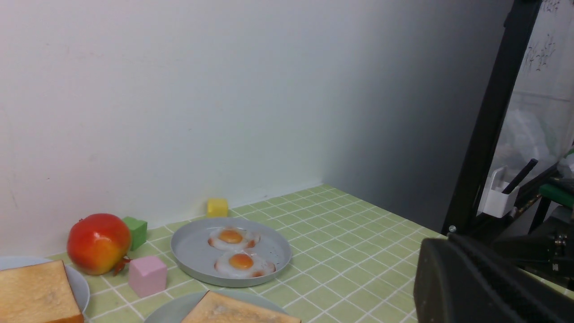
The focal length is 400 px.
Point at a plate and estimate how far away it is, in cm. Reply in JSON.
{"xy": [196, 254], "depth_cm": 65.5}
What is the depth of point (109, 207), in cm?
63.0
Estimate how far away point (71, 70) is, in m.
0.53
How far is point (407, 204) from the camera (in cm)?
150.6
